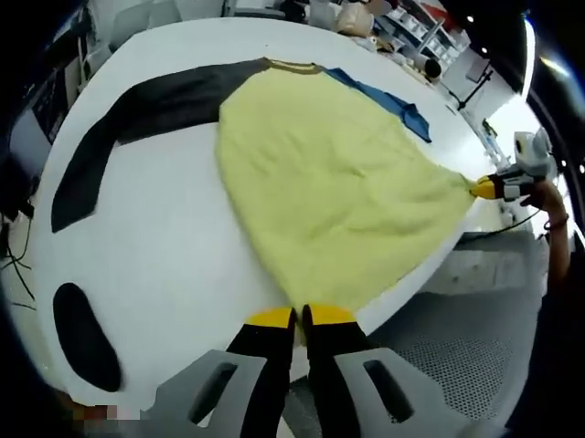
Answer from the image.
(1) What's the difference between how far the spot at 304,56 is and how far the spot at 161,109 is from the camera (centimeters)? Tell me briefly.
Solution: 19.4cm farther.
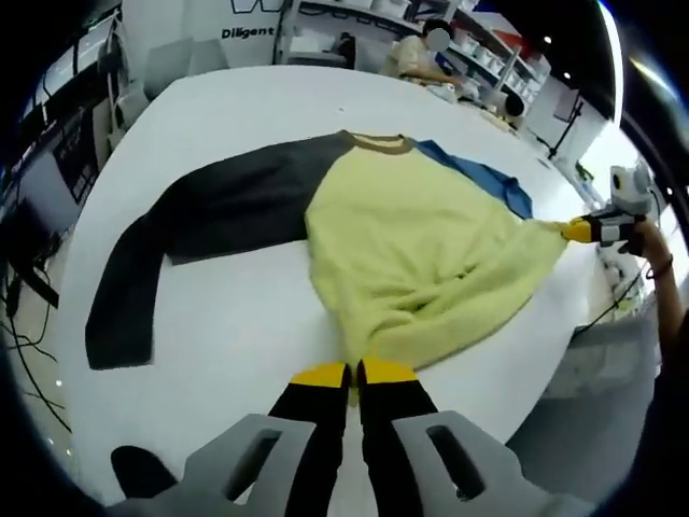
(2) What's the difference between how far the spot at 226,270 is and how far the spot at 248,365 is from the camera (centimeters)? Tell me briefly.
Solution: 3.4cm farther.
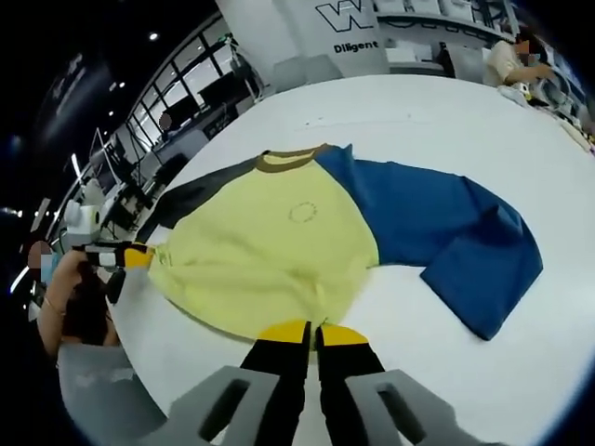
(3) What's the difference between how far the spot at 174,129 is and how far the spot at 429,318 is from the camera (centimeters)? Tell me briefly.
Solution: 184.2cm farther.
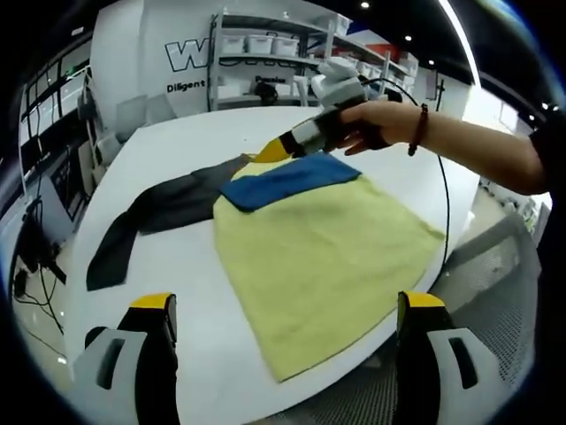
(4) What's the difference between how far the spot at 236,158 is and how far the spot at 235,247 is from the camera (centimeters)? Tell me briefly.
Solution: 19.0cm farther.
